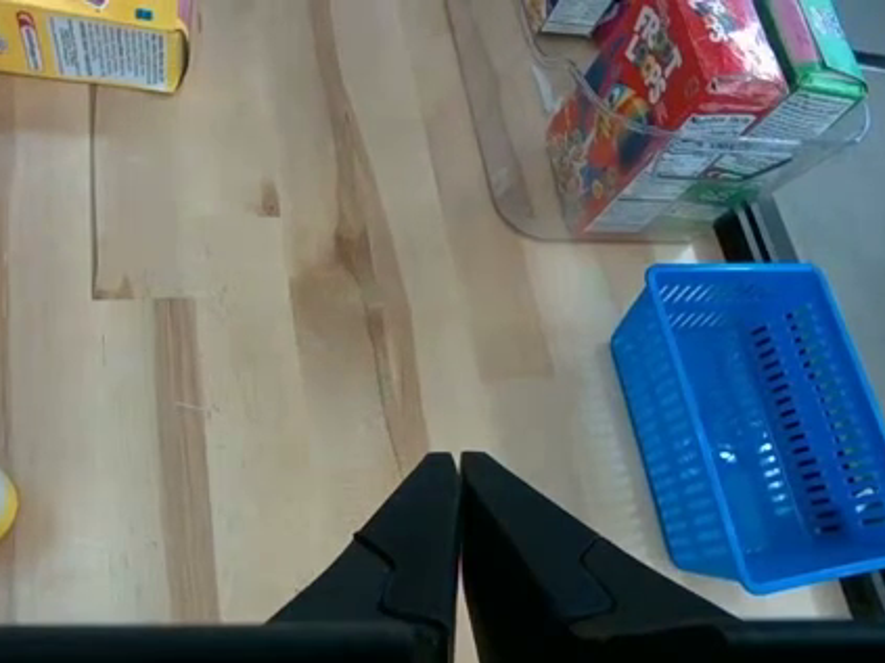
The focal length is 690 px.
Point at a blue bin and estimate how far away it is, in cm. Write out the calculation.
Pixel: (789, 513)
Edge pixels: (643, 455), (870, 389)
Apparent size = √((870 − 643)² + (455 − 389)²) = 236 px
Physical size ≈ 11.6 cm
Depth = focal length × physical size / apparent size = 690 × 11.6 / 236 = 33.9 cm
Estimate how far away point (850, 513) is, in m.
0.339
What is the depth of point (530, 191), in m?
0.398
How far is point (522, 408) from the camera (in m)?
0.343
